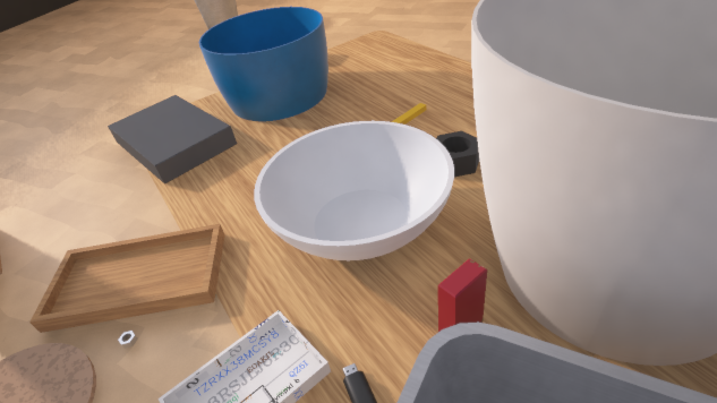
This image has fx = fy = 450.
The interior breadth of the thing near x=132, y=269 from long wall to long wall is 6.0cm.
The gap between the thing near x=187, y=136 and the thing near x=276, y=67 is 2.8cm.
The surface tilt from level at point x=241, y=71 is 88 degrees.
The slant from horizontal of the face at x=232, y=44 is 87 degrees.
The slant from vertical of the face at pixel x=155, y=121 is 90 degrees.
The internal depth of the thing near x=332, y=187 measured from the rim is 4.6cm.
